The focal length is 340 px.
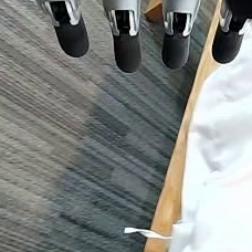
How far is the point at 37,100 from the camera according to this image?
2.187ft

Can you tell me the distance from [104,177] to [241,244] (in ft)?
1.484

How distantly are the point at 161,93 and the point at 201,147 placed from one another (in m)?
0.471

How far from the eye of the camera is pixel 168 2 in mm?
152

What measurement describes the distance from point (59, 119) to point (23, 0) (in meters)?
0.228

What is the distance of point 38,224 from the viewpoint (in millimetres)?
626

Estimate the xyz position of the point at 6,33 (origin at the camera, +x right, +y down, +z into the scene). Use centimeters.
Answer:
(-20.4, -16.1, 65.7)

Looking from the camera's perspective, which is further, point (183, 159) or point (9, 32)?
point (9, 32)

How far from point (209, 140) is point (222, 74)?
0.284 ft

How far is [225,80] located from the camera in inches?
15.72

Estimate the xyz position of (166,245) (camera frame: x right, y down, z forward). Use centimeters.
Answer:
(4.7, 14.1, 40.1)

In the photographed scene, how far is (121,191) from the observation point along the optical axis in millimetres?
734

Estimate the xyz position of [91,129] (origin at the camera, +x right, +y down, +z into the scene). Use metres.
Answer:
(-0.068, 0.008, 0.719)

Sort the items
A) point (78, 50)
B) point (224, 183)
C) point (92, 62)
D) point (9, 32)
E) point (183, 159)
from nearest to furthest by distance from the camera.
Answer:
1. point (78, 50)
2. point (224, 183)
3. point (183, 159)
4. point (9, 32)
5. point (92, 62)

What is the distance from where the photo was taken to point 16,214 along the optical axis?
608 millimetres

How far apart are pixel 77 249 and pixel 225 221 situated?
0.411 meters

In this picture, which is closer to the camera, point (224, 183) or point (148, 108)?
point (224, 183)

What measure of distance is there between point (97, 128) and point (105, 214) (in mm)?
174

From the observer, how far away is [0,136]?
61.9cm

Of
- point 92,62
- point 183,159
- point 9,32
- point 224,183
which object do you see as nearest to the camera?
point 224,183

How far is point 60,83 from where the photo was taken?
698 mm

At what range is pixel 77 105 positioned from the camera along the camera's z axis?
0.712m
